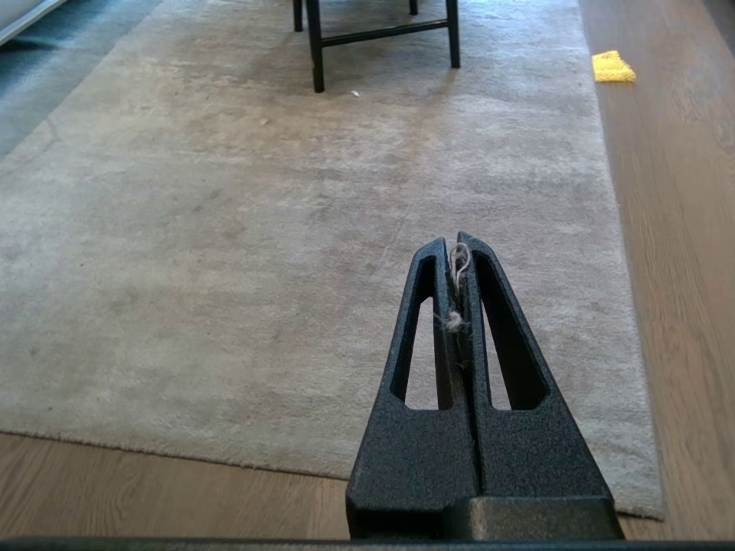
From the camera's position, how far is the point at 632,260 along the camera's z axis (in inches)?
36.59

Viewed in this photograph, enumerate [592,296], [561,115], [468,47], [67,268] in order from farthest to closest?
[468,47] → [561,115] → [67,268] → [592,296]

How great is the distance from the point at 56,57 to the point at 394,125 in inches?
43.93

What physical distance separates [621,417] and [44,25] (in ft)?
6.822

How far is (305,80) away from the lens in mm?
1422

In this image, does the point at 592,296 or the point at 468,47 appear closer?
the point at 592,296

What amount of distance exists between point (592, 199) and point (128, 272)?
97.0 cm

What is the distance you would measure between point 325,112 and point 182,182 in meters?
0.405

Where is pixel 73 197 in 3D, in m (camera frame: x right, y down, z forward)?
(-0.662, -0.176, 1.172)

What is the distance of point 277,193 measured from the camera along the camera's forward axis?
1126mm

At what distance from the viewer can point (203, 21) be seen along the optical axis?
1.713 m

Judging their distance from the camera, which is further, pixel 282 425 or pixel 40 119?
pixel 40 119

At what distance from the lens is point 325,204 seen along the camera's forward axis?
109.2 cm

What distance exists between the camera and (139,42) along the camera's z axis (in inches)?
64.59

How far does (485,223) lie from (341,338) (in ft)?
1.275

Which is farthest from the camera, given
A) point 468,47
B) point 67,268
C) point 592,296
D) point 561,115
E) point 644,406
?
point 468,47

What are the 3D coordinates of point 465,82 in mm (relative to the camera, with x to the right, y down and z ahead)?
(272, -539, 1372)

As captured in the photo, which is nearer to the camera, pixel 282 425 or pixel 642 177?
pixel 282 425

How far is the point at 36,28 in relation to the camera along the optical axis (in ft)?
5.711

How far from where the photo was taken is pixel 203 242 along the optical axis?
1.048 metres

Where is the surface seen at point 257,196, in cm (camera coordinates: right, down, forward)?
(-24.2, -17.5, 112.4)

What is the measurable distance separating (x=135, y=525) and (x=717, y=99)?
160.6 centimetres

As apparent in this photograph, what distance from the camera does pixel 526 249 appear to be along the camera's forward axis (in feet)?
3.154
